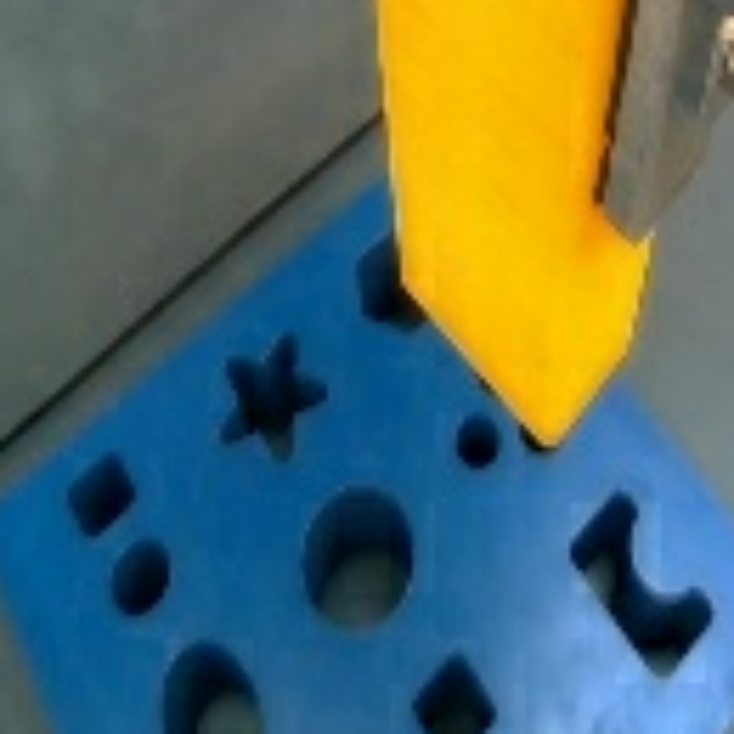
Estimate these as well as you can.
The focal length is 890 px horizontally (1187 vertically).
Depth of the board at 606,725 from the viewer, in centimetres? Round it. It's 32 centimetres away.
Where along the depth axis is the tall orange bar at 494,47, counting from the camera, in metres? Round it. Close to 0.12 metres.
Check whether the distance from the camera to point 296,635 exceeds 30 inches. nope
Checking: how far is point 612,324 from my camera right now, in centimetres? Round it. 17 centimetres or so.
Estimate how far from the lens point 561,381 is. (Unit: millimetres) Approximately 165 millimetres.
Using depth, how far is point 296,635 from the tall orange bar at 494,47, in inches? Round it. Approximately 10 inches.
